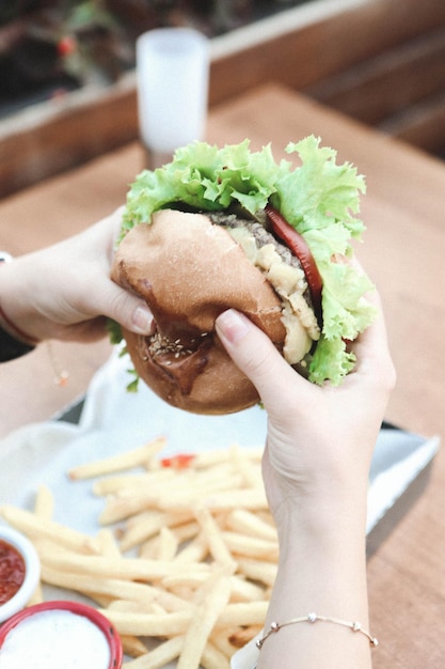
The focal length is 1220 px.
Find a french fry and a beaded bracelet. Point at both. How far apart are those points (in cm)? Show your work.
French fry: at (115, 565), depth ≈ 66.2 cm
Beaded bracelet: at (314, 620), depth ≈ 57.0 cm
Gap across the image ≈ 10.1 cm
Depth gap = 66.2 − 57.0 = 9.2 cm
Straight-line distance = √(gap across the image² + depth gap²) = √(10.1² + 9.2²) = 13.7 cm
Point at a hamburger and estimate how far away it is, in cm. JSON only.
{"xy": [242, 266], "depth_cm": 60.0}
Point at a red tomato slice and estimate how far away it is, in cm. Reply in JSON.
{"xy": [300, 253], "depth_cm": 60.3}
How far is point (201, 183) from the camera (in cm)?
60.3
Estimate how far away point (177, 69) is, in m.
1.02
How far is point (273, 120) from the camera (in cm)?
118.6
